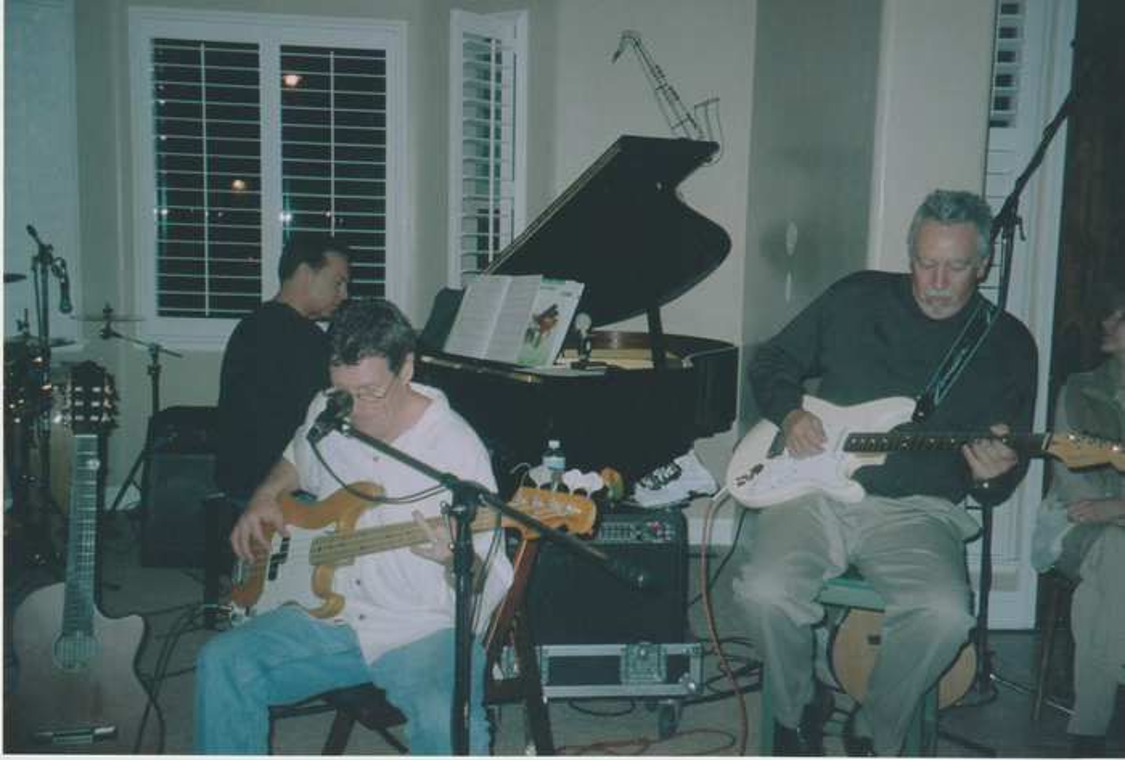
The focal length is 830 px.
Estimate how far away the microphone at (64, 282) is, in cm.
415.8
